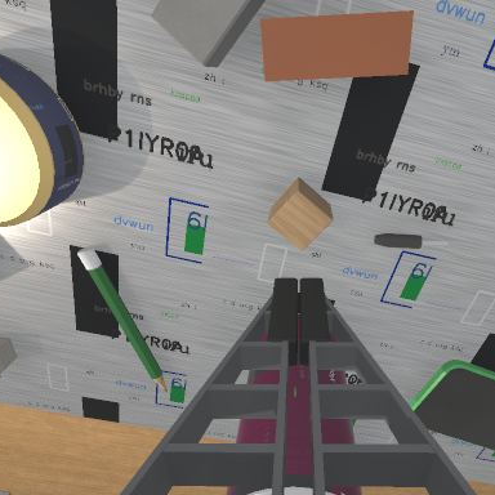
How far vertically does the pencil at 121,313 sit from the gripper's forward line, in the gripper's own frame?
Answer:
Down: 84 millimeters.
Where's the block at 337,45 relative to you, gripper frame, all three ways?
Answer:
Right: 16 millimeters; up: 77 millimeters; forward: 72 millimeters.
how far left-right is the block at 300,214 relative to the hand
Answer:
Right: 1 millimeter.
Tell me how far into the scene the pencil at 121,313 sits, measured from the camera.
Answer:
~237 millimeters.
Compute the lateral displacement of the plug at 406,241 from the center of the fingertips.
Answer:
Right: 66 millimeters.
